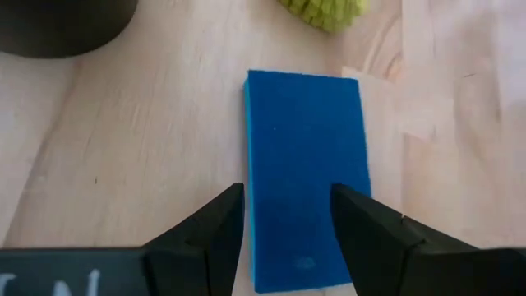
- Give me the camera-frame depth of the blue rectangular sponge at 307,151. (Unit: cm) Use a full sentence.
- The camera is separated from the blue rectangular sponge at 307,151 by 13.3 centimetres.
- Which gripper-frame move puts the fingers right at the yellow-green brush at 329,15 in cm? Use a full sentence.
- The move that takes the tool tip to the yellow-green brush at 329,15, in its own frame, is 2.7 centimetres to the right, 7.7 centimetres up and 7.4 centimetres forward.
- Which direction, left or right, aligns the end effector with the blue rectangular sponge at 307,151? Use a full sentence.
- With the gripper as reference, the blue rectangular sponge at 307,151 sits to the right.
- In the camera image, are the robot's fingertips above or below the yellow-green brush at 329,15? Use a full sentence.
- In the camera image, the robot's fingertips are below the yellow-green brush at 329,15.
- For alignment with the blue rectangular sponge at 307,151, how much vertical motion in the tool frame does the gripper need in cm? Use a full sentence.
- The gripper-frame vertical offset from the gripper line to the blue rectangular sponge at 307,151 comes out to 0.9 centimetres up.
